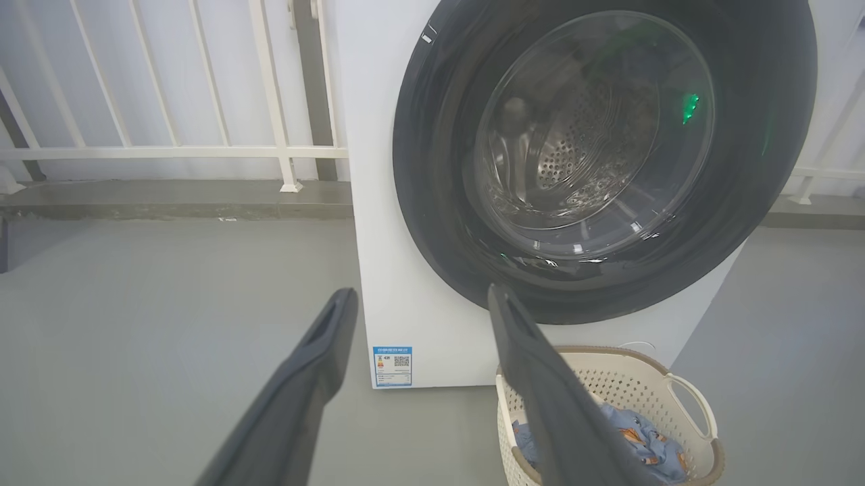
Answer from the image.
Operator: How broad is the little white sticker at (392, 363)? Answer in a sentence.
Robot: The width of the little white sticker at (392, 363) is 6.1 centimeters.
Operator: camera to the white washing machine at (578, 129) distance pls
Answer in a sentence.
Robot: The depth of the white washing machine at (578, 129) is 42.9 centimeters.
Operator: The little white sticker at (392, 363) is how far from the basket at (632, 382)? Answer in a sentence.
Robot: From the basket at (632, 382) to the little white sticker at (392, 363) it is 39.8 centimeters.
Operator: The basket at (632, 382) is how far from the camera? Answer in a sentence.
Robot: The basket at (632, 382) sits 55.1 centimeters from the camera.
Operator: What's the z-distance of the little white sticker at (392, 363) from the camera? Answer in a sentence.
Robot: The little white sticker at (392, 363) appears at a camera distance of 55.0 centimeters.
